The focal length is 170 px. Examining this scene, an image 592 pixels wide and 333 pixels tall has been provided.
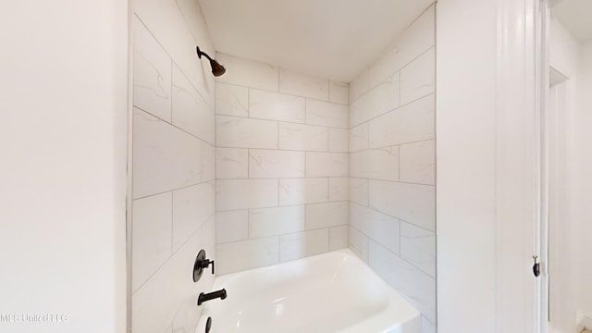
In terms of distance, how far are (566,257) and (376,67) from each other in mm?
2026

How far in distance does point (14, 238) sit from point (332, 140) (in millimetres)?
1679

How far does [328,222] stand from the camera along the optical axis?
167cm

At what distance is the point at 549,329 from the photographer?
4.46 ft

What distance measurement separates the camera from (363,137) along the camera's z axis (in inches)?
59.1

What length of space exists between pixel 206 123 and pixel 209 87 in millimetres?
266

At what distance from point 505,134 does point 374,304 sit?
132cm

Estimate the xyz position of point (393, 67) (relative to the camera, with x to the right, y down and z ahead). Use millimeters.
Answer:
(666, -679, 1182)

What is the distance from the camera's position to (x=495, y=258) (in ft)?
2.24

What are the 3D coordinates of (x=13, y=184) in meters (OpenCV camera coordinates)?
(-0.50, 0.03, 0.31)

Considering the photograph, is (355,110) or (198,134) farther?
(355,110)

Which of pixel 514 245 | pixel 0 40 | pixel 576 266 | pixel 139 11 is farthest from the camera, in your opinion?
pixel 576 266

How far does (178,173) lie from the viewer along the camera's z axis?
28.1 inches

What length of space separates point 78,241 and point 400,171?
4.42ft

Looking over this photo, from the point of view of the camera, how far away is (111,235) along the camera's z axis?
37cm

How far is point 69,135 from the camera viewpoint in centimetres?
34

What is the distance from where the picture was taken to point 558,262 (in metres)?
1.31

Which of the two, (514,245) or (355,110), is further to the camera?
(355,110)

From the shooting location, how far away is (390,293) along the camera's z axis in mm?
1173

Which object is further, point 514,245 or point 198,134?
point 198,134

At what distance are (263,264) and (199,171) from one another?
0.99m

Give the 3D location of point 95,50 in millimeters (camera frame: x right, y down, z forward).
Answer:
(-404, -234, 349)

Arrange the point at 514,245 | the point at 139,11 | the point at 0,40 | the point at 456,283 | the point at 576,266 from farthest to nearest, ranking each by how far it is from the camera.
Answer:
the point at 576,266 > the point at 456,283 > the point at 514,245 > the point at 139,11 > the point at 0,40
